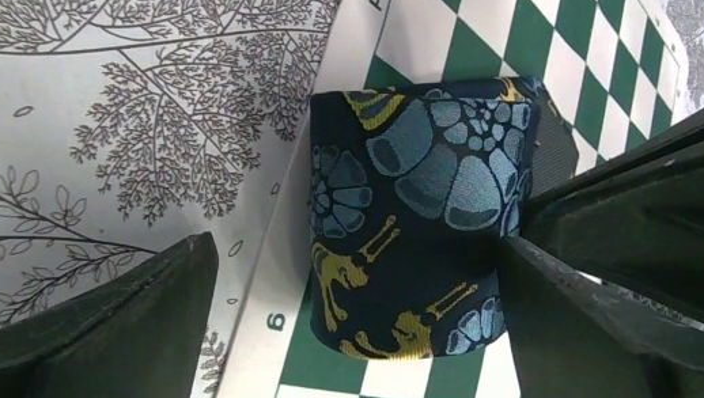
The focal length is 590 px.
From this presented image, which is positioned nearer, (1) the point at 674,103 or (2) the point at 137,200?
(2) the point at 137,200

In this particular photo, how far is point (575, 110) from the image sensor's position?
12.05 inches

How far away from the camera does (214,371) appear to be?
6.47 inches

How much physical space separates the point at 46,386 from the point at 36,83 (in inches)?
3.12

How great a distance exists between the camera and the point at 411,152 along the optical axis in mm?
140

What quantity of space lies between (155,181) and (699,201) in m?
0.141

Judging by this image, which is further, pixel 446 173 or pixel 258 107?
pixel 258 107

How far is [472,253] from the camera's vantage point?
0.147m

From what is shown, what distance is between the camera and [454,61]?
0.230 meters

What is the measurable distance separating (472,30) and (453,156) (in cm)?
11.6

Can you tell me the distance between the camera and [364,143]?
0.463 feet

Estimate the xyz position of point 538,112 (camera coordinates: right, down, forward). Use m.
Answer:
(0.051, -0.024, 0.159)

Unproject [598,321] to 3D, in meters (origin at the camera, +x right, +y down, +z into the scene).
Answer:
(0.038, 0.019, 0.090)

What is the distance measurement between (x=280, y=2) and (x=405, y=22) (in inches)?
2.20

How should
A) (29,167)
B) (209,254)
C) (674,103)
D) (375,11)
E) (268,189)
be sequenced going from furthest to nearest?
(674,103), (375,11), (268,189), (209,254), (29,167)

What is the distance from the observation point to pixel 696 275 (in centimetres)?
15.9

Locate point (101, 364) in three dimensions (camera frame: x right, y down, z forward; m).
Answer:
(-0.037, 0.025, 0.088)

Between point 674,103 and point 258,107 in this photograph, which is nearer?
point 258,107

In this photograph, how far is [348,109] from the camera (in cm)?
14.2

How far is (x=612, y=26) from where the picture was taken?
13.14 inches

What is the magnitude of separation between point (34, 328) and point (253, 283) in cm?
8.5

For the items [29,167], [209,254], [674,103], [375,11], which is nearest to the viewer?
[29,167]

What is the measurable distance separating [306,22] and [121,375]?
11.9 cm
